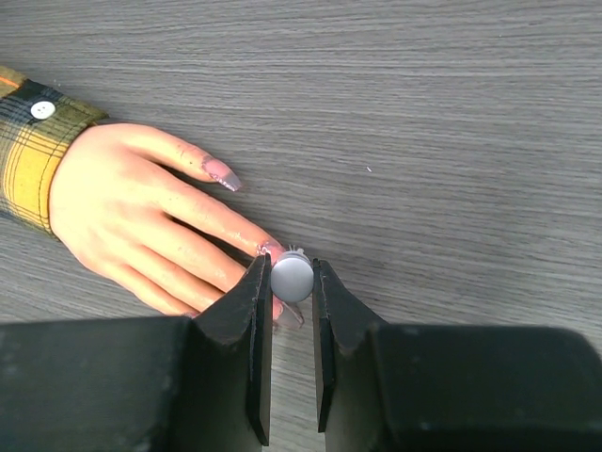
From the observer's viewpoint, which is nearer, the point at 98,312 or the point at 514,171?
the point at 514,171

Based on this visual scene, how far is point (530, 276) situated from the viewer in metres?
0.153

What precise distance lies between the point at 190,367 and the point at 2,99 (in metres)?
0.256

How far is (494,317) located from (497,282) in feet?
0.050

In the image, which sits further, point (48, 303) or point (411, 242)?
point (48, 303)

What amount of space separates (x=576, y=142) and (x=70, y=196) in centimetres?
24.5

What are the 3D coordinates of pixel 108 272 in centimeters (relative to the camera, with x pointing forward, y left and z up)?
(19.6, 10.4, -2.5)

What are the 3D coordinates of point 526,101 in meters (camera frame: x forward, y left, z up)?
(0.168, -0.103, 0.057)

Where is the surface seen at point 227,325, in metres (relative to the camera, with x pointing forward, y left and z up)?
(0.080, 0.016, -0.022)

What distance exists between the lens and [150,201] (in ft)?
0.601

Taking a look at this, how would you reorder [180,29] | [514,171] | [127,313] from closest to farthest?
[514,171] → [127,313] → [180,29]

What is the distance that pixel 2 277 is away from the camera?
0.802ft

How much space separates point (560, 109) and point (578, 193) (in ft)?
0.129

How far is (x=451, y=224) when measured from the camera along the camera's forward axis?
16.7 cm

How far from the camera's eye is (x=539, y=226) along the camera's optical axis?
15.6 cm

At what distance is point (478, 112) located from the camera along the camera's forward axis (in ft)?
0.569

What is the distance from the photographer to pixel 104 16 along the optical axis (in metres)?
0.265

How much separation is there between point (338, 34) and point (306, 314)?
0.503 ft

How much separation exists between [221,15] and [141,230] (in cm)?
14.8

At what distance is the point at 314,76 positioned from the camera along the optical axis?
203mm

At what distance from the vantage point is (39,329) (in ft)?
0.109

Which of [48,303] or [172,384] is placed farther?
[48,303]

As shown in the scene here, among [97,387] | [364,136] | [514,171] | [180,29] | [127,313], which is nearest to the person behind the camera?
[97,387]
